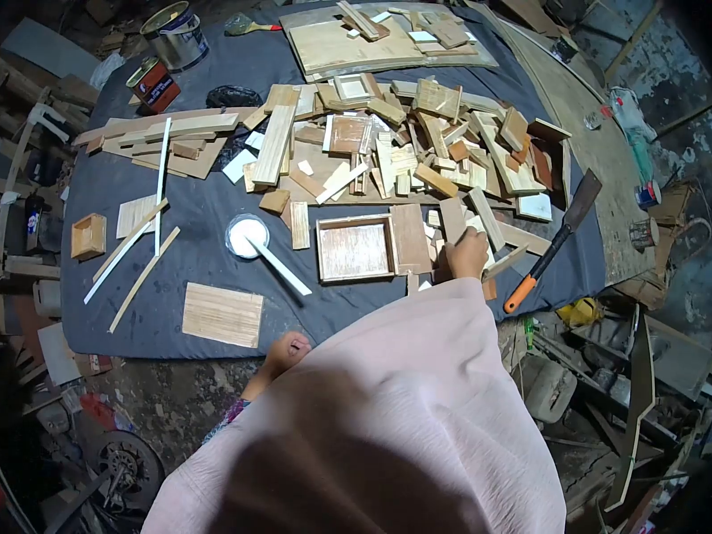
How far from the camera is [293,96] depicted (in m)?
0.588

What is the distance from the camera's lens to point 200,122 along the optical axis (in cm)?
55.1

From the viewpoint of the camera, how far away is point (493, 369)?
13.42 inches

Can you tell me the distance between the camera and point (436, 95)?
0.496 m

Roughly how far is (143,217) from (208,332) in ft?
1.154

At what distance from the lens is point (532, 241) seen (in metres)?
0.585

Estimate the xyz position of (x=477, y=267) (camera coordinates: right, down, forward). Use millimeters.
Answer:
(224, 1, 468)

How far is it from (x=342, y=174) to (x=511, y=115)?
459 millimetres

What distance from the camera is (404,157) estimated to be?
1.860 ft

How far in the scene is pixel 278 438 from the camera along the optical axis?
19.7 cm

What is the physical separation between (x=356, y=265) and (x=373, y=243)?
0.058 m

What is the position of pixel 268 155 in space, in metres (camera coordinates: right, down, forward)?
(-0.185, -0.237, 0.527)

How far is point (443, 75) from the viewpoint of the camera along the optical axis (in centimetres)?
66.5

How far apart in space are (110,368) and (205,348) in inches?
61.14

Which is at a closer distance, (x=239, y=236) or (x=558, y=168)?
(x=239, y=236)

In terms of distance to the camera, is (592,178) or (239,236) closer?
(239,236)

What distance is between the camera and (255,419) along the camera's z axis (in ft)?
0.758

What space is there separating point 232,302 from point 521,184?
0.710 meters

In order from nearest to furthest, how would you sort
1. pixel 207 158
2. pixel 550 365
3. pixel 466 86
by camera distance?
pixel 207 158 → pixel 466 86 → pixel 550 365

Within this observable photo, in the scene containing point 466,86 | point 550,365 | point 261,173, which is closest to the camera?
point 261,173

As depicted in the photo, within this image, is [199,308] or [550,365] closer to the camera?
[199,308]

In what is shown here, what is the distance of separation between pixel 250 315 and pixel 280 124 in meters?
0.426

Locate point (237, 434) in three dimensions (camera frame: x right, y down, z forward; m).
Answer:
(-0.110, 0.159, 0.204)
